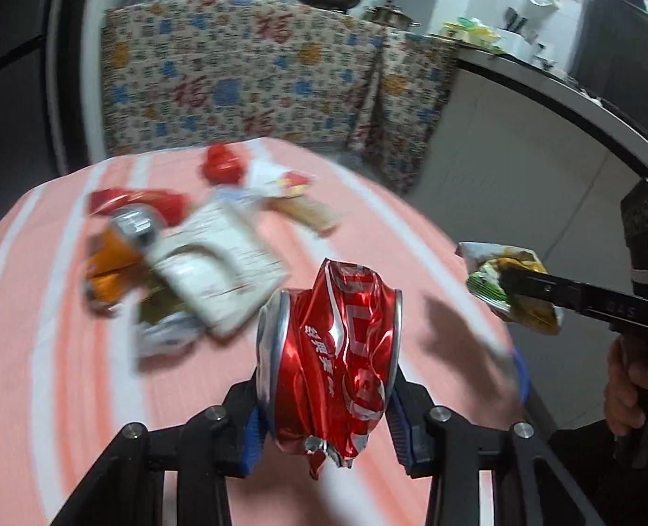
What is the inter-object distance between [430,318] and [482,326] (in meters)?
0.06

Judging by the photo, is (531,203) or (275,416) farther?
(531,203)

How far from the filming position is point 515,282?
16.2cm

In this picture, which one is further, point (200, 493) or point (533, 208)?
point (533, 208)

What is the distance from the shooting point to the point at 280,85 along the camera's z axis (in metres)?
0.81

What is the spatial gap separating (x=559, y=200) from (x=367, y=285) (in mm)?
716

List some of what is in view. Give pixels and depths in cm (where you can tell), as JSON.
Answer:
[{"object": "crushed red can", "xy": [332, 356], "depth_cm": 7.1}, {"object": "patterned paper box", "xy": [215, 263], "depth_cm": 18.9}, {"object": "orange crushed can", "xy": [112, 263], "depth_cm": 17.0}, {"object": "counter", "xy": [248, 80], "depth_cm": 75.3}, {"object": "striped round table", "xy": [51, 380]}]

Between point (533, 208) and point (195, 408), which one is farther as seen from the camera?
point (533, 208)

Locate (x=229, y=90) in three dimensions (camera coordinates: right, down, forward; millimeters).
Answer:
(-294, -544, 751)

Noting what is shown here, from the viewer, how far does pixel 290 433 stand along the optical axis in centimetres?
6.9

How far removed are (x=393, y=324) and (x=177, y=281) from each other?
0.15 m

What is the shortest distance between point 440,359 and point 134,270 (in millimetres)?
254

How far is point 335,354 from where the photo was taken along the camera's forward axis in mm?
72

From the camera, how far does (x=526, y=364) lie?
2.135ft

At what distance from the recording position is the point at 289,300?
3.08 inches

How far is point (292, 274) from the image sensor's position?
246mm

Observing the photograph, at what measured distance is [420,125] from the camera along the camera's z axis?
82.7 centimetres

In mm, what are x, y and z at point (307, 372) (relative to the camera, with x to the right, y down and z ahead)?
(-4, 28, 70)
